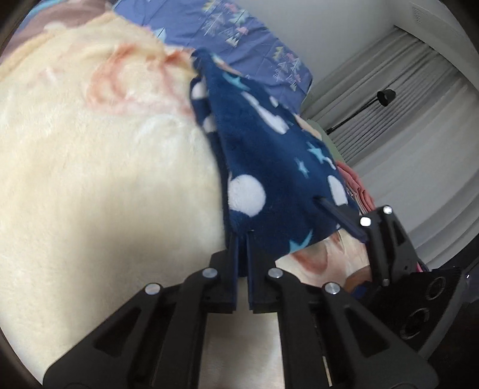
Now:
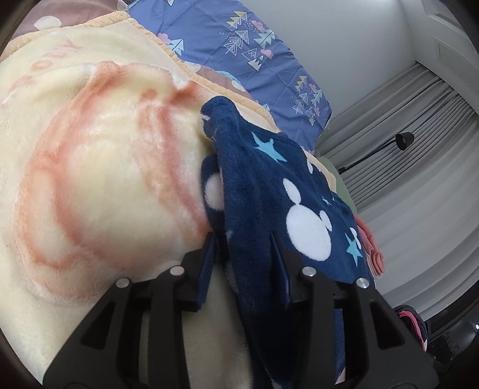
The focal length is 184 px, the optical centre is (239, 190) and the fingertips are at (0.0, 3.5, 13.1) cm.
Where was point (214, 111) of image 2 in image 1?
[199, 54]
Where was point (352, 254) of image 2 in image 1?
[316, 154]
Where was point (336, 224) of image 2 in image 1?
[297, 134]
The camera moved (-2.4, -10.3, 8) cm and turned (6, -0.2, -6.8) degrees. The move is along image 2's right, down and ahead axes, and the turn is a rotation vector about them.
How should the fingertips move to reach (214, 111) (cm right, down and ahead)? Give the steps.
Match in image 1: (199, 54)
Lens distortion: too large to triangulate
Depth ≈ 15.3 cm
Right of the camera ≈ -2.3 cm
Down from the camera ≈ -7.1 cm
From the fingertips = (right, down, depth) − fingertips = (-2.3, -7.1, 15.3) − (0.0, 3.5, 13.1) = (-2.3, -10.6, 2.2) cm
Is that point where the fingertips would close? no
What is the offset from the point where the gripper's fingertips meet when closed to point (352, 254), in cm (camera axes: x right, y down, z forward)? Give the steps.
Match in image 1: (316, 154)
Lens distortion: too large to triangulate
Depth ≈ 20.7 cm
Right of the camera ≈ 15.6 cm
Down from the camera ≈ 8.7 cm
From the fingertips = (right, down, depth) − fingertips = (15.6, 8.7, 20.7) − (0.0, 3.5, 13.1) = (15.6, 5.2, 7.6) cm
Is that point where the fingertips would close? no
